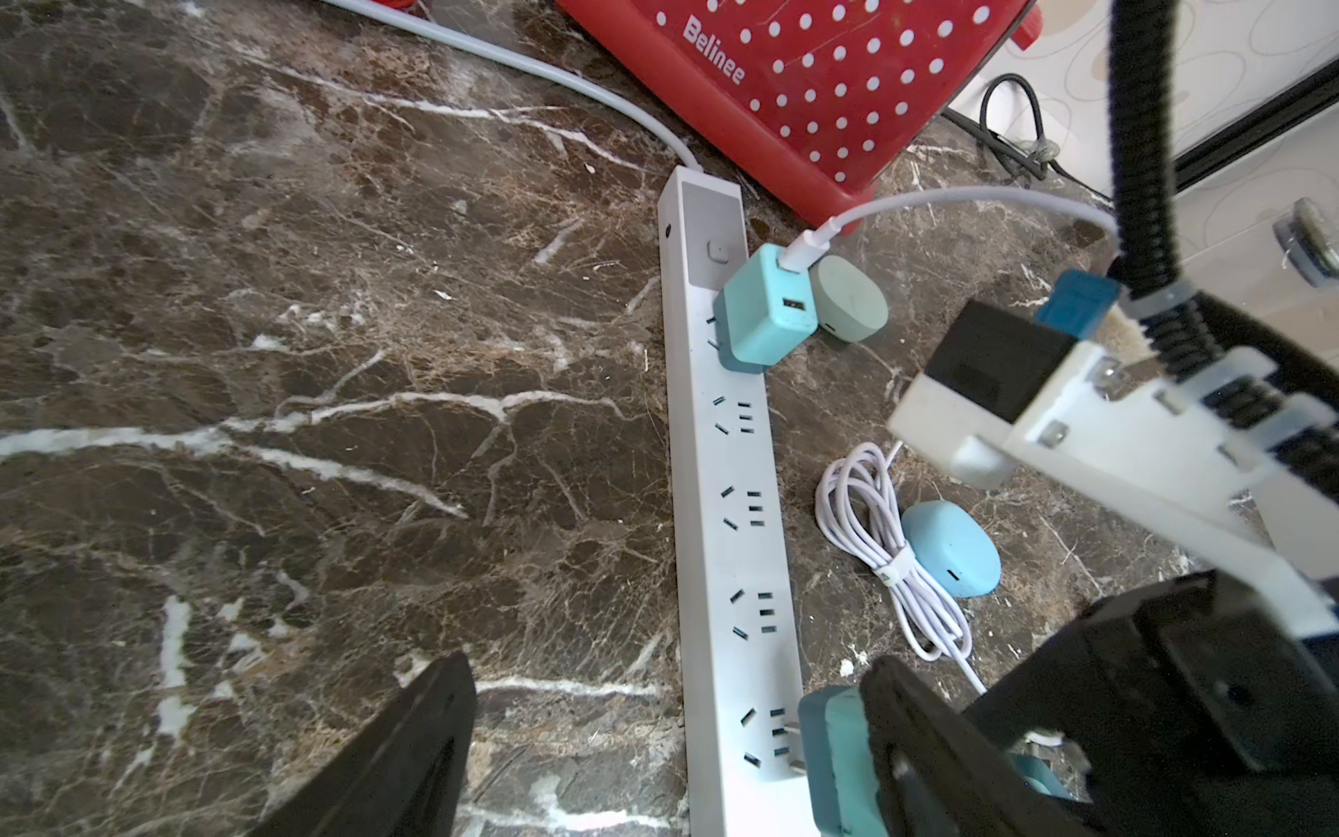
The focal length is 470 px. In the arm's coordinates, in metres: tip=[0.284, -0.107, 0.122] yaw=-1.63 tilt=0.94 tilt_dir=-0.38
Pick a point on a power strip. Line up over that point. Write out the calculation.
Power strip: at (736, 614)
Where the gripper would land: (554, 657)
Error right in the image ≈ 0.068 m
Error up in the image ≈ 0.014 m
Image right, in the arm's axes = (cos(yaw), sin(yaw)) = (cos(-1.63), sin(-1.63)) = (-0.059, -0.998)
Image up, in the arm's axes = (-sin(yaw), cos(yaw)) = (0.998, -0.059)
Move = error right * image right + error up * image up = 0.068 * (-0.059, -0.998) + 0.014 * (0.998, -0.059) = (0.010, -0.069) m
Goal = tip + move = (0.284, -0.107) + (0.010, -0.069) = (0.294, -0.176) m
Length of the move = sqrt(0.010^2 + (-0.069)^2) = 0.070 m
Lined up before the move (within 0.02 m)? 0.070 >= 0.02, so no
